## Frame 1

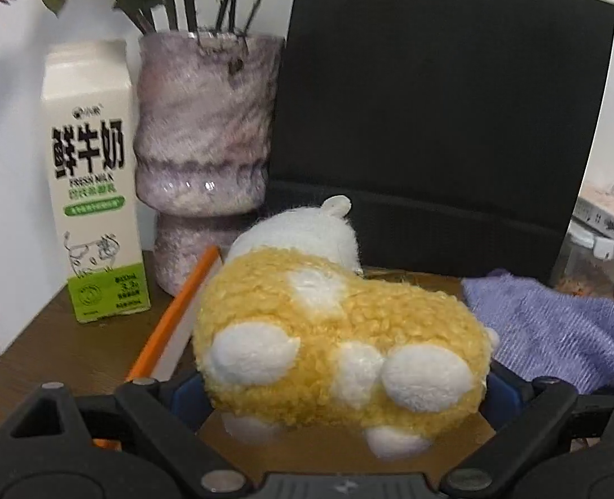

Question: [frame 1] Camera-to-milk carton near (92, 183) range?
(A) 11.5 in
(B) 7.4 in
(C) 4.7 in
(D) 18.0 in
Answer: A

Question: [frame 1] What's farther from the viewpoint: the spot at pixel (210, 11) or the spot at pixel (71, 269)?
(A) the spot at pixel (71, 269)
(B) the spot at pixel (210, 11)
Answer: B

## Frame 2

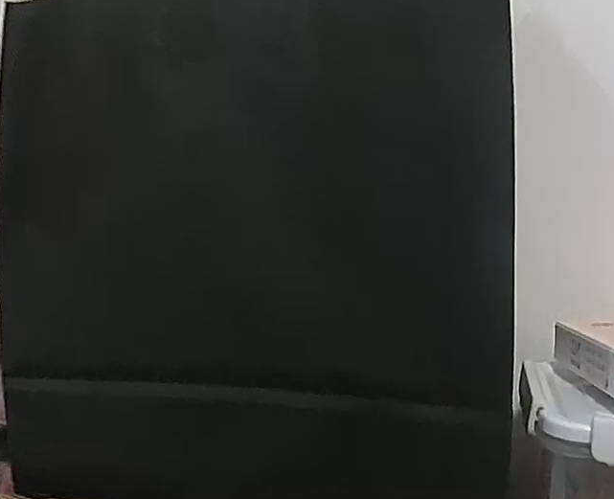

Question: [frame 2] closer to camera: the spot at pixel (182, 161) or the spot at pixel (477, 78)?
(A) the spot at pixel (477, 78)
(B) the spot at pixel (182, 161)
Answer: A

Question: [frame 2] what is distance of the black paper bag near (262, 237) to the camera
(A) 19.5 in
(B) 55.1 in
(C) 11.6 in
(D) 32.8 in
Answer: C

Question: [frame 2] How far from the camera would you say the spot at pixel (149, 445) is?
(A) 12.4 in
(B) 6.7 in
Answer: A

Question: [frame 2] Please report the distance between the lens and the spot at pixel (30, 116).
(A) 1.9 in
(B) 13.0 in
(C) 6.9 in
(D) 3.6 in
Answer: B

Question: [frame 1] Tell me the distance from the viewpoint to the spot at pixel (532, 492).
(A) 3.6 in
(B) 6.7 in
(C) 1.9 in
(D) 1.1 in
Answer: C

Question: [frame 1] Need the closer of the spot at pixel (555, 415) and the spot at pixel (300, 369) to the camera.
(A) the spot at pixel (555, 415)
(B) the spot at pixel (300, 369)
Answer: A

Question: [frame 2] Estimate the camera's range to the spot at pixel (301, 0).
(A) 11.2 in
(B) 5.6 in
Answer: A

